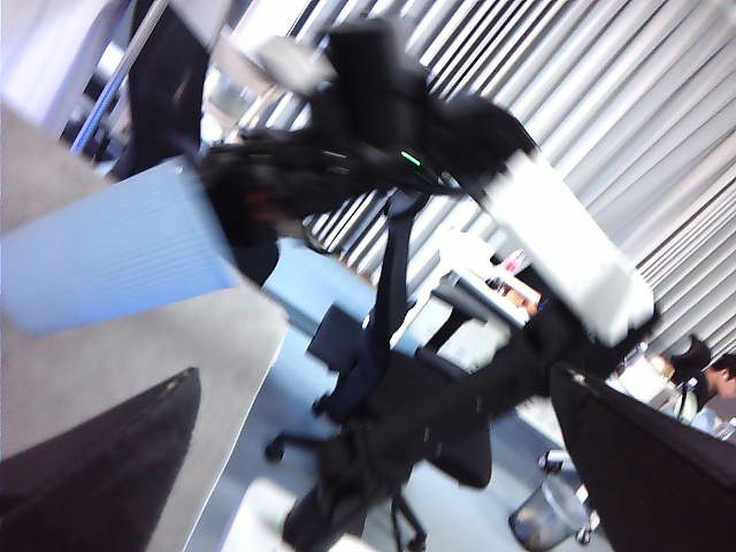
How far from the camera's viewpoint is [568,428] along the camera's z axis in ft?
0.402

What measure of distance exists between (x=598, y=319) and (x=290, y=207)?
0.906ft

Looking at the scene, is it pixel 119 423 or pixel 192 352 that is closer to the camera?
pixel 119 423

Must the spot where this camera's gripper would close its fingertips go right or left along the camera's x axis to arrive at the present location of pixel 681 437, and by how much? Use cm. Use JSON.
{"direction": "right", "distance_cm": 5.4}

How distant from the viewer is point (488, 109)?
16.19 inches

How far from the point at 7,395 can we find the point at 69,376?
6.4cm

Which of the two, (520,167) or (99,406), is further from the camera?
(99,406)

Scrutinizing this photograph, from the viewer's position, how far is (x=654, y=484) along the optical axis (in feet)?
0.305

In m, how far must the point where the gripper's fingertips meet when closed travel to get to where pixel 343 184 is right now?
0.283

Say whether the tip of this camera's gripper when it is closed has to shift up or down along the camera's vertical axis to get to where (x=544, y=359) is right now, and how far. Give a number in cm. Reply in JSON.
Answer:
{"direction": "down", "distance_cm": 5.1}

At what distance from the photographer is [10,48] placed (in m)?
1.024

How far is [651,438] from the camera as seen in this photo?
0.093 meters

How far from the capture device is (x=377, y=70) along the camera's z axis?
0.359m

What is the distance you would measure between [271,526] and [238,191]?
1.277 ft

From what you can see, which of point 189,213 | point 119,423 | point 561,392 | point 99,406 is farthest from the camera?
point 99,406

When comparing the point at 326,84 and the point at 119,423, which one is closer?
the point at 119,423

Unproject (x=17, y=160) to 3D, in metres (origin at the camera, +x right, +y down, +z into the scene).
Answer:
(-0.510, -0.166, 0.745)

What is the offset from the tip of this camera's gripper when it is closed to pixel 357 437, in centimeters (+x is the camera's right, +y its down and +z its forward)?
(-2.0, 14.2, 41.4)

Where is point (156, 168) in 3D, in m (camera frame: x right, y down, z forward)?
(-0.125, -0.062, 0.298)

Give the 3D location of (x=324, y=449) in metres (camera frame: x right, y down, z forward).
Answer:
(-0.056, 0.186, 0.562)

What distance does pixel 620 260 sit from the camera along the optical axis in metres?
0.451

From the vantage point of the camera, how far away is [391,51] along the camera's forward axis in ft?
1.162

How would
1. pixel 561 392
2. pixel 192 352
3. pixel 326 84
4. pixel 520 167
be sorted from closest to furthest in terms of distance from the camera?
pixel 561 392 < pixel 326 84 < pixel 520 167 < pixel 192 352

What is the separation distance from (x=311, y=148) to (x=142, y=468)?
0.310 metres

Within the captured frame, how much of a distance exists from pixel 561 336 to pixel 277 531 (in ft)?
1.208

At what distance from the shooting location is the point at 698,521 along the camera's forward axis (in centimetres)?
8.3

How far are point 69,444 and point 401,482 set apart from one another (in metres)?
0.505
